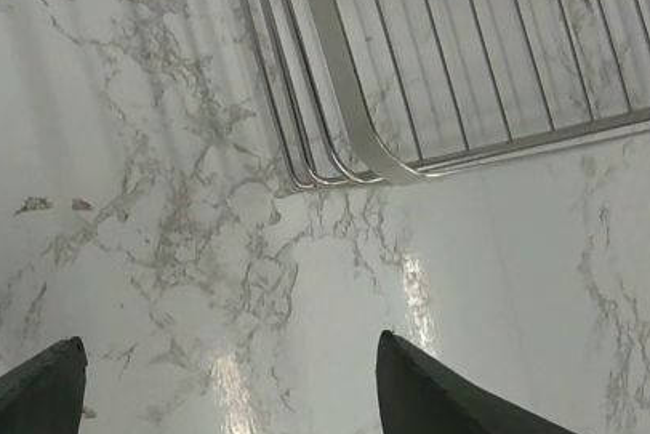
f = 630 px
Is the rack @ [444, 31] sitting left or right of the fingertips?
right

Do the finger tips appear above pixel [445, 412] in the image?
yes

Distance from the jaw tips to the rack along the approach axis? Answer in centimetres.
~25 cm

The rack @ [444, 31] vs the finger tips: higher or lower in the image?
higher

